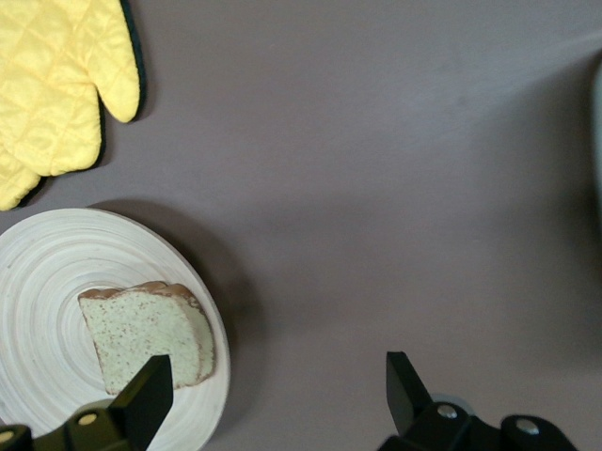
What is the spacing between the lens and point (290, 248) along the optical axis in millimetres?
365

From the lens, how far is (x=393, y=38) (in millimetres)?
317

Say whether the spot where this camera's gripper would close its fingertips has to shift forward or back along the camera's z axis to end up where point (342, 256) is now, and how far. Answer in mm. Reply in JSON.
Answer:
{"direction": "forward", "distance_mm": 194}

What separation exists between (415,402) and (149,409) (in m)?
0.091

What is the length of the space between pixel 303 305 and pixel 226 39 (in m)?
0.269

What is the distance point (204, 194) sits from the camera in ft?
1.214

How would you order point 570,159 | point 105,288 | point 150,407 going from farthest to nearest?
point 105,288
point 570,159
point 150,407

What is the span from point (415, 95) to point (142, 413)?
0.310 metres

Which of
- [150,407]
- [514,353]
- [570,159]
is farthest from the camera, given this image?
[514,353]

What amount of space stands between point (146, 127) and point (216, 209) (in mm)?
110

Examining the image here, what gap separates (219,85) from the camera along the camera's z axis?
0.348 meters

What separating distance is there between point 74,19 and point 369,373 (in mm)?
452

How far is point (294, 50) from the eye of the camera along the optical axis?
1.089 ft

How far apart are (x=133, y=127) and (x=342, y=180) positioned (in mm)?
221

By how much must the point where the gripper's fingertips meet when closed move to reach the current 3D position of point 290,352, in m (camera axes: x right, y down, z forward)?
(-0.003, 0.074, 0.221)

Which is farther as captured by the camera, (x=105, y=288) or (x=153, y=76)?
(x=105, y=288)

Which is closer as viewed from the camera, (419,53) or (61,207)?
(419,53)

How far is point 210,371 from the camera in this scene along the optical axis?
354 mm

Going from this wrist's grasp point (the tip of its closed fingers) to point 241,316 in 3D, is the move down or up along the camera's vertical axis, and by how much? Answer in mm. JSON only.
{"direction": "down", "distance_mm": 35}

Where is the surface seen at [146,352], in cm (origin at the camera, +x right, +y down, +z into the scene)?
(-15.9, 12.7, 36.5)

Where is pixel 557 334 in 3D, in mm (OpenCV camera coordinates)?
(238, 100, 337)

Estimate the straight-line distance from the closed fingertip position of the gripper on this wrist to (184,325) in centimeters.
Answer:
20.4

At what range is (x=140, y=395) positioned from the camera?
0.394 feet

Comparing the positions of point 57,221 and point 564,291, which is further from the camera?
point 57,221

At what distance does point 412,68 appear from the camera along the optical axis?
0.319 m

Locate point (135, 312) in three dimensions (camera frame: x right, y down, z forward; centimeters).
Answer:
(-16.5, 8.4, 35.8)

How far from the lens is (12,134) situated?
1.179 ft
